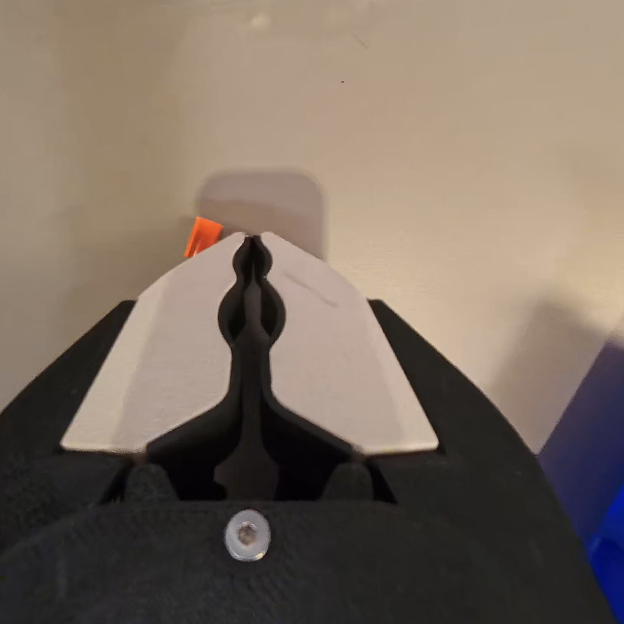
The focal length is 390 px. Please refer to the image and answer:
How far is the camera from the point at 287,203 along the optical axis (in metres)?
0.15

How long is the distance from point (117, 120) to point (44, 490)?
0.14 meters

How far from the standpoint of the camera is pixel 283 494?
0.16 metres

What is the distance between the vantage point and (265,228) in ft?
0.48

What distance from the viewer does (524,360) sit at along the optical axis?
15.2cm

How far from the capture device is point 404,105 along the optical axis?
142mm

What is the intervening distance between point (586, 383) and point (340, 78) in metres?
0.14

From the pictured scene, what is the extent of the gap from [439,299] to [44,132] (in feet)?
0.56

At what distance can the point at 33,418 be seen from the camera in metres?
0.07

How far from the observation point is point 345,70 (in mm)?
141

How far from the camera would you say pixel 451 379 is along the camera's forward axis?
8.2 centimetres

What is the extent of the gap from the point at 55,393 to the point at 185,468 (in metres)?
0.03

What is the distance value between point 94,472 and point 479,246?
0.14 m

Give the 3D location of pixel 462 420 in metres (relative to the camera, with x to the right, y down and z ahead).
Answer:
(0.025, 0.018, 0.076)

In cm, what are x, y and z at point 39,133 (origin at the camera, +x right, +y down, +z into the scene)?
(-11.4, -7.4, 14.3)

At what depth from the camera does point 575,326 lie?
0.494ft

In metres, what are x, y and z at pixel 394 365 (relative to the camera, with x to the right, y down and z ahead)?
(0.016, 0.010, 0.083)
